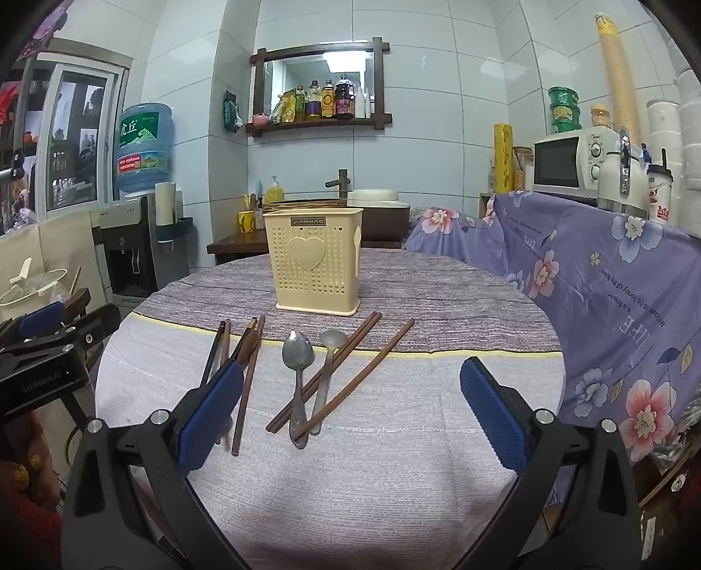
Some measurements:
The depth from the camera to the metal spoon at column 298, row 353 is 29 centimetres.
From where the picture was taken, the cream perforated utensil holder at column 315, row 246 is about 38 centimetres away.
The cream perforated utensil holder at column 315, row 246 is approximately 14 centimetres in width.
